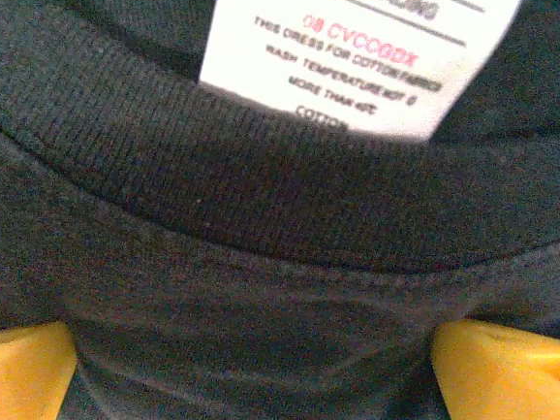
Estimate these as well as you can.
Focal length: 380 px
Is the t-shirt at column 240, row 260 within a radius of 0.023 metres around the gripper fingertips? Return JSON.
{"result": false}

